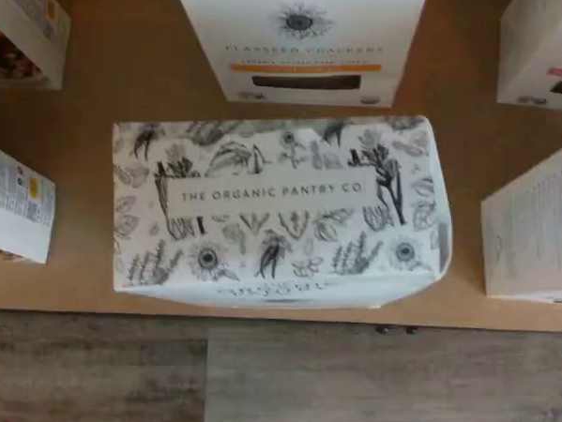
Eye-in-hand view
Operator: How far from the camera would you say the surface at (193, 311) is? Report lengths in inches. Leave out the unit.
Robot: 15.3
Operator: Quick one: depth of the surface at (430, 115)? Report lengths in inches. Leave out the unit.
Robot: 15.9
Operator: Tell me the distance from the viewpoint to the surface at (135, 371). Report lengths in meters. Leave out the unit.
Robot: 0.450
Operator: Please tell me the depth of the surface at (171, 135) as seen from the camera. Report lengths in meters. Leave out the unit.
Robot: 0.216
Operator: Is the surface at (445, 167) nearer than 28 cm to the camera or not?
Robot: no
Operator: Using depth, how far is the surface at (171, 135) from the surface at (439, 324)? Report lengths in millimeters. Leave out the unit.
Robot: 243
